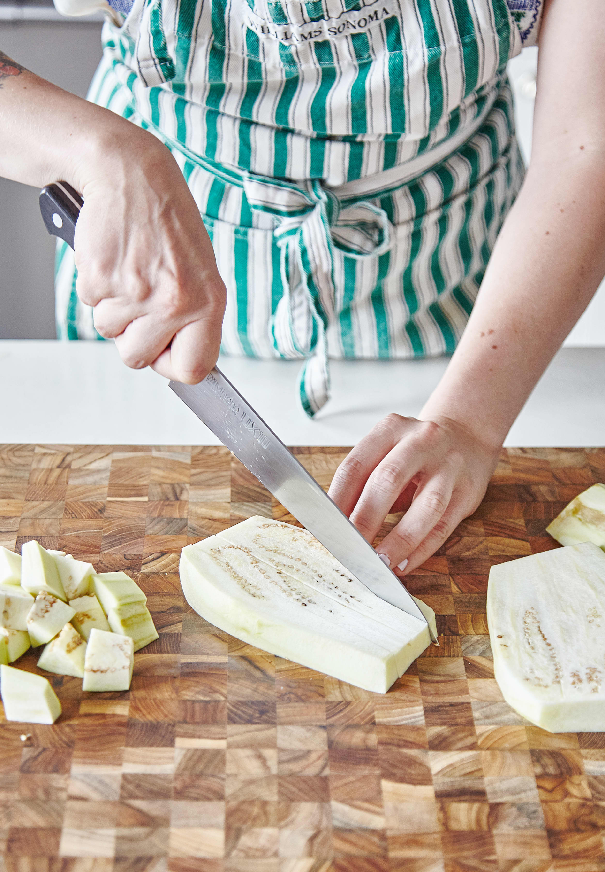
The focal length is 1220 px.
When you look at this picture and think about how far things are from the camera, which would you say is nearer, the chef's knife or the apron tie bow?

The nearer one is the chef's knife.

length the chef's knife please
(Unit: centimeters)

I'd put the chef's knife at 32.4 cm.

